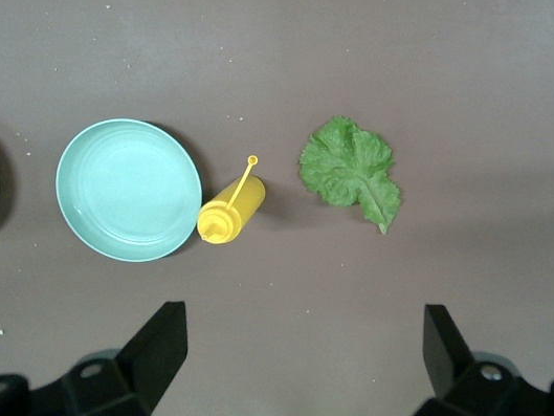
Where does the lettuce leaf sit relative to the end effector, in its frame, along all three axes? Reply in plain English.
About 1.1 inches to the right, 1.0 inches up and 15.1 inches forward.
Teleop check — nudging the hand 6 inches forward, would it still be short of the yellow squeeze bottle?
yes
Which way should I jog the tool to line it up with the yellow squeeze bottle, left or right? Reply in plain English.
The yellow squeeze bottle? left.
